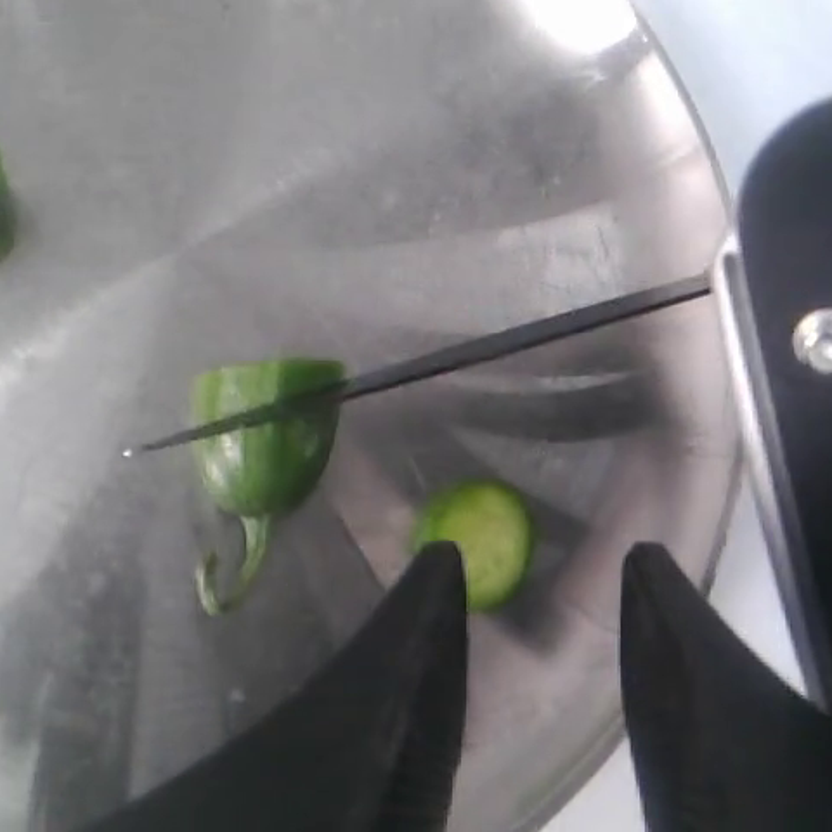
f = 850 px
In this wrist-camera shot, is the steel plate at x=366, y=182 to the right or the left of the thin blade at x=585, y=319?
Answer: left
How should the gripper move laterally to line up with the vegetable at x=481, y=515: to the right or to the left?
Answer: left
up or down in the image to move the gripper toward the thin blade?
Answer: up
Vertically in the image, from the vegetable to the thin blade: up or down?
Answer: up
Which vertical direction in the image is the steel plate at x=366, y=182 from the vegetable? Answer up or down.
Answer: up
